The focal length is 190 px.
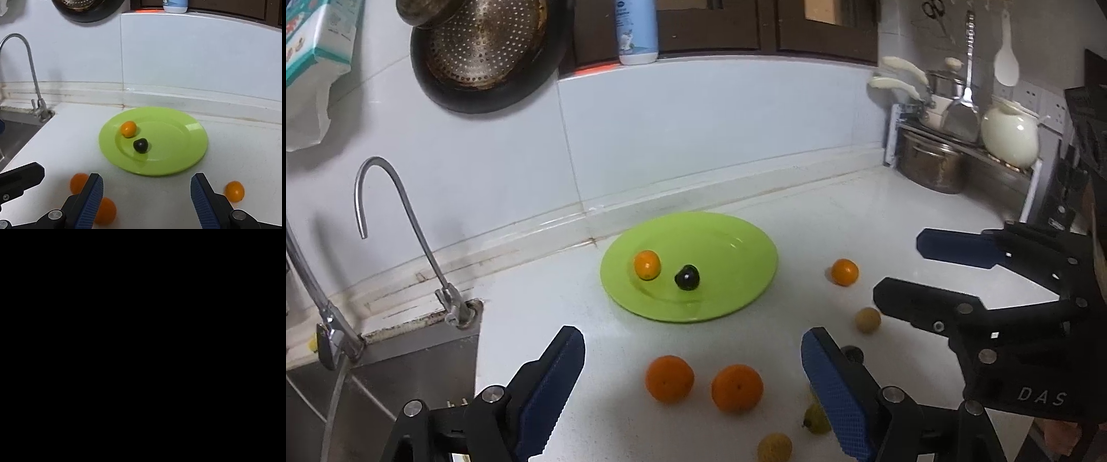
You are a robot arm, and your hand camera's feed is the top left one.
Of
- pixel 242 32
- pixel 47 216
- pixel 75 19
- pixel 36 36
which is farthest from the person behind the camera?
pixel 36 36

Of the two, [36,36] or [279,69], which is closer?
[279,69]

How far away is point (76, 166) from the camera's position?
0.337 meters

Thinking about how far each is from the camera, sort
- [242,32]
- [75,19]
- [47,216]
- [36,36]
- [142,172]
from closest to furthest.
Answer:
[47,216] < [142,172] < [242,32] < [75,19] < [36,36]

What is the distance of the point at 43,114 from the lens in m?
0.503

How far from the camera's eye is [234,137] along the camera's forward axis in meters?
0.403

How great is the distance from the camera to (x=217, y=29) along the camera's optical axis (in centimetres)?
38.8

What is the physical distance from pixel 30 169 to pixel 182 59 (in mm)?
408

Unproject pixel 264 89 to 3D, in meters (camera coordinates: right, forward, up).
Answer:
(0.314, 0.426, 0.069)

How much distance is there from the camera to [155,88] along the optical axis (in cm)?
50.0

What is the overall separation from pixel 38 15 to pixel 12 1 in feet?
0.442

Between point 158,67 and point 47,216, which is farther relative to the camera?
point 158,67

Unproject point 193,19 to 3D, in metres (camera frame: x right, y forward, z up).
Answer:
(0.116, 0.391, 0.213)

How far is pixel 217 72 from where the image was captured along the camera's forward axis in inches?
17.37

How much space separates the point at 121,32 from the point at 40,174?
1.319 ft

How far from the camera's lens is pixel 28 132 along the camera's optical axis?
1.494ft

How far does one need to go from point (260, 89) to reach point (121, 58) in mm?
365

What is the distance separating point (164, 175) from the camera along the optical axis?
31.9 centimetres

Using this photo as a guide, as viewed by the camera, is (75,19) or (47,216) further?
(75,19)

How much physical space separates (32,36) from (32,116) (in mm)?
247

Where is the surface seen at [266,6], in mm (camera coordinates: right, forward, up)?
(323, 373, 289)

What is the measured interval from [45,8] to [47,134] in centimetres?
34.9

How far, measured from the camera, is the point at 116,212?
237 mm
